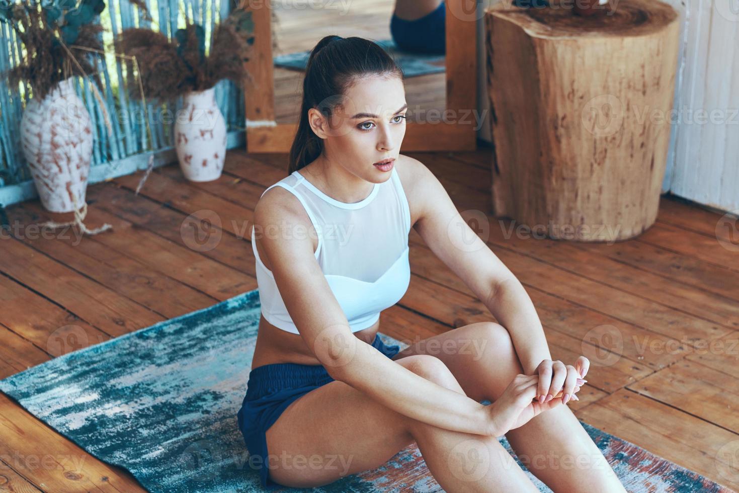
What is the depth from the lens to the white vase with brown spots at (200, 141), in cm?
355.1
